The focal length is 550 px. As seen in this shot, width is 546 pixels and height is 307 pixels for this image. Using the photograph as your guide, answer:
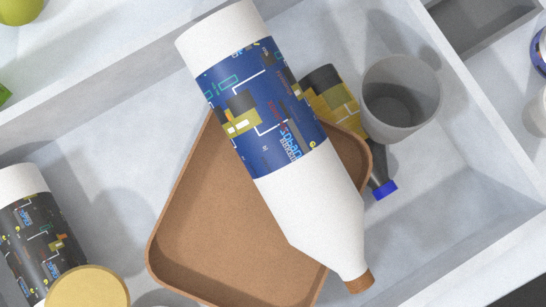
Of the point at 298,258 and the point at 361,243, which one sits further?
the point at 298,258

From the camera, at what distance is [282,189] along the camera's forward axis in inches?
20.65

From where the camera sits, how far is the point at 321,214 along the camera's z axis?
523mm

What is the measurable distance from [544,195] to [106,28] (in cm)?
56.8

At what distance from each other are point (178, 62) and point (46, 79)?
17.7 cm

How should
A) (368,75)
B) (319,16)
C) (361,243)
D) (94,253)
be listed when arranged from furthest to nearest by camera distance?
(319,16), (94,253), (368,75), (361,243)

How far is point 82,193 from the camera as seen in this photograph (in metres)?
0.684

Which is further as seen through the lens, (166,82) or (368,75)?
(166,82)

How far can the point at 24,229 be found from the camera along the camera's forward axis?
0.599 meters

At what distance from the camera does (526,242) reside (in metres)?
0.692

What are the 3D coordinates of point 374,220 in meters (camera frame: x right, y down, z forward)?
(0.127, 0.084, 0.688)

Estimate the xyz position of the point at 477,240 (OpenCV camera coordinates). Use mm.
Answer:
(235, 100, 632)

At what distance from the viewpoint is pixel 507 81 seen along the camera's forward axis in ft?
2.394

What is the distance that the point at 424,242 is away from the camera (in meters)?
0.685

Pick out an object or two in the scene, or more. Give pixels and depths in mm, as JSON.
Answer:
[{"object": "cup", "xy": [398, 97], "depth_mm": 651}, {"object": "bottle", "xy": [279, 138], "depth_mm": 514}, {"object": "tray", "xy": [479, 21], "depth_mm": 741}]

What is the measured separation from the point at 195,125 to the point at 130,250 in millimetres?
175

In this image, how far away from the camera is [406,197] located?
695 millimetres

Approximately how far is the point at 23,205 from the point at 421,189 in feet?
1.555
